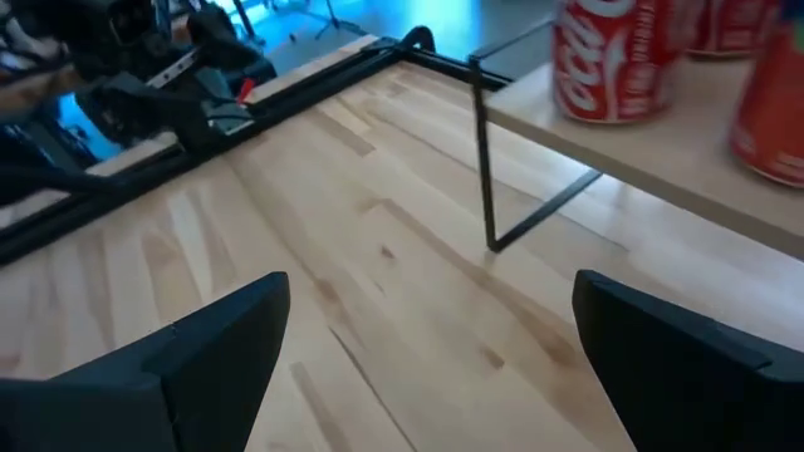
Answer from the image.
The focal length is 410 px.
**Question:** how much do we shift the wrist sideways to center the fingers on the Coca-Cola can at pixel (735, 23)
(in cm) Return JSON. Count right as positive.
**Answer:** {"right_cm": 17.2}

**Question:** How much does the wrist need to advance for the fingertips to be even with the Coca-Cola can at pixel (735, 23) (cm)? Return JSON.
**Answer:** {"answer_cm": 15.2}

